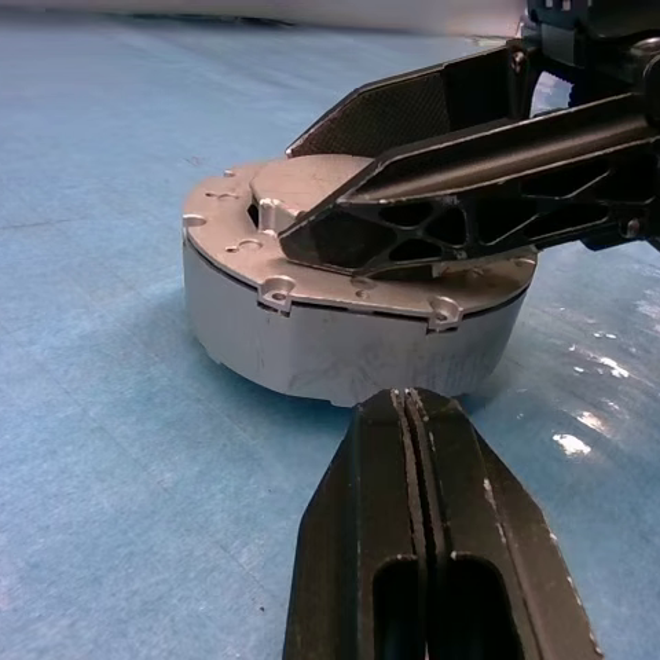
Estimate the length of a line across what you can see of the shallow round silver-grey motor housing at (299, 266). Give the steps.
Real size ~ 8.3 cm
Edge pixels: (183, 221), (505, 346)
Size in the image = sqrt((505 - 183)**2 + (346 - 221)**2) = 345 px
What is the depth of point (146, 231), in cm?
20.4
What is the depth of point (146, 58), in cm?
42.2
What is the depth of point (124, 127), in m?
0.292
